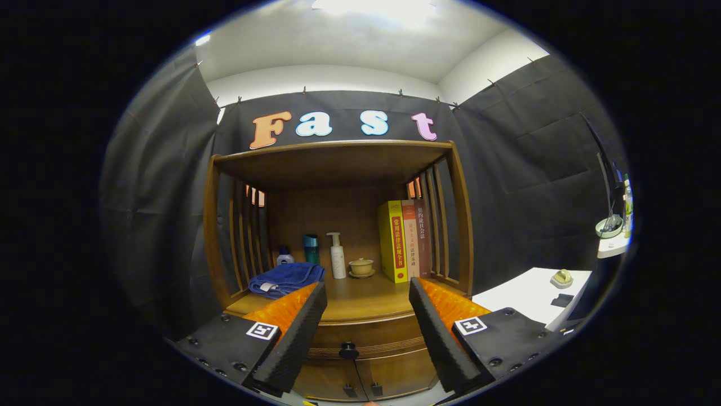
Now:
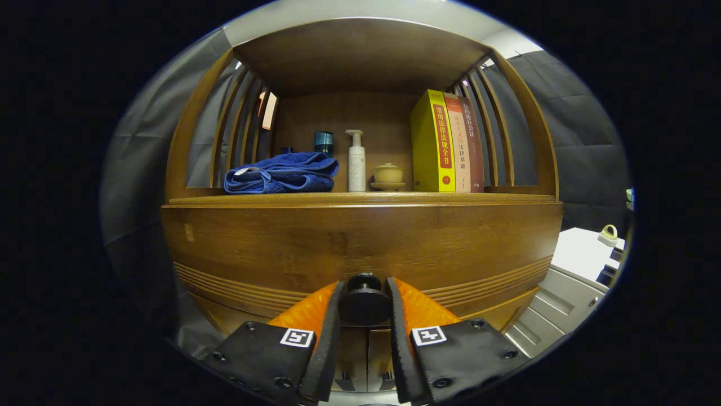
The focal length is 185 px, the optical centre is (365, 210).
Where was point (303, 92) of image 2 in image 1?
[287, 190]
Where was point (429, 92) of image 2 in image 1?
[389, 204]
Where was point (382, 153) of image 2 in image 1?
[356, 247]
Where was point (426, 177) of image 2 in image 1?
[389, 269]
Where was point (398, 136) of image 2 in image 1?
[368, 229]
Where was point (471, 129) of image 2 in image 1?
[421, 232]
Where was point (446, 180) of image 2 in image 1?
[400, 275]
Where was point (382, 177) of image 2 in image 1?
[357, 271]
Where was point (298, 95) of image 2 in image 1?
[282, 191]
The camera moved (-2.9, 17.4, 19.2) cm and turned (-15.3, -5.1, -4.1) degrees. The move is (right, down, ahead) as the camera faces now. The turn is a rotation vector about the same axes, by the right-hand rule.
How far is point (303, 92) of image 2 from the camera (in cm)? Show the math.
Same point in image 1: (287, 190)
Lens distortion: too large to triangulate
Depth ≈ 50.5 cm
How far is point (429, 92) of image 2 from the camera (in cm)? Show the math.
Same point in image 1: (389, 204)
Lens distortion: too large to triangulate
Depth ≈ 35.5 cm
